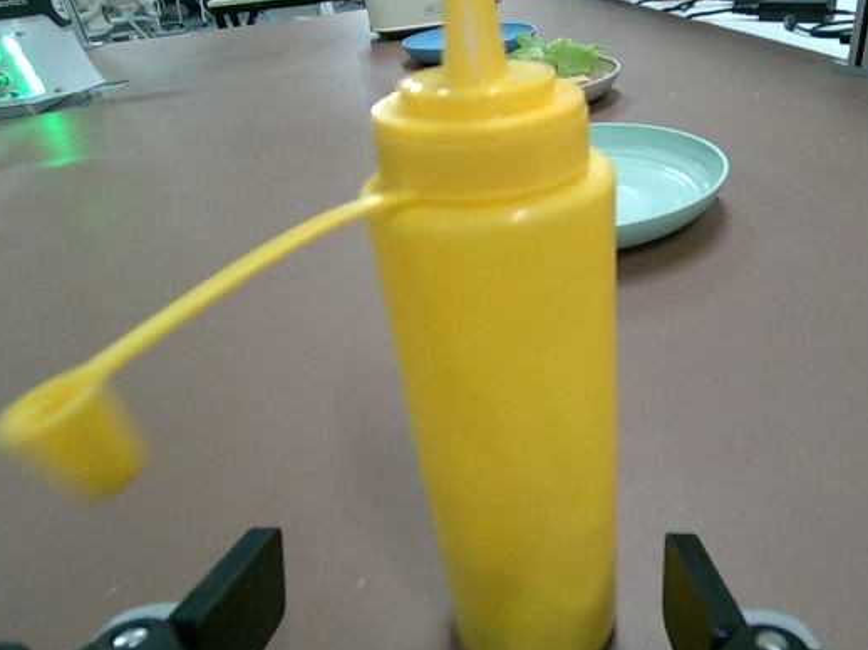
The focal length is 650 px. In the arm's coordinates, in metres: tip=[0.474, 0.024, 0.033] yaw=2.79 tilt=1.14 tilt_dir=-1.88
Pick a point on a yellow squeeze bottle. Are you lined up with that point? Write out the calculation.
Yellow squeeze bottle: pixel (496, 257)
Going straight down, the gripper lands at: (479, 545)
Gap right in the picture ≈ 0.015 m
Gap up in the picture ≈ -0.004 m
Picture right, in the arm's axes = (cos(yaw), sin(yaw)) = (cos(2.79), sin(2.79)) = (-0.939, 0.344)
Picture up, in the arm's axes = (-sin(yaw), cos(yaw)) = (-0.344, -0.939)
Move = gap right · picture right + gap up · picture up = 0.015 · (-0.939, 0.344) + (-0.004) · (-0.344, -0.939) = (-0.013, 0.009) m
New position = tip + move = (0.474, 0.024) + (-0.013, 0.009) = (0.461, 0.033) m
Length of the move = √((-0.013)² + 0.009²) = 0.016 m
Lined up (within 0.02 m)? 0.016 < 0.02, so yes
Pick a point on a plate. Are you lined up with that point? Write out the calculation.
Plate: pixel (672, 171)
Going straight down, the gripper lands at: (479, 545)
Gap right in the picture ≈ 0.121 m
Gap up in the picture ≈ 0.335 m
Picture right, in the arm's axes = (cos(yaw), sin(yaw)) = (cos(2.79), sin(2.79)) = (-0.939, 0.344)
Picture up, in the arm's axes = (-sin(yaw), cos(yaw)) = (-0.344, -0.939)
Move = gap right · picture right + gap up · picture up = 0.121 · (-0.939, 0.344) + 0.335 · (-0.344, -0.939) = (-0.229, -0.273) m
New position = tip + move = (0.474, 0.024) + (-0.229, -0.273) = (0.245, -0.249) m
Length of the move = √((-0.229)² + (-0.273)²) = 0.356 m
Lined up (within 0.02 m)? 0.356 ≥ 0.02, so no
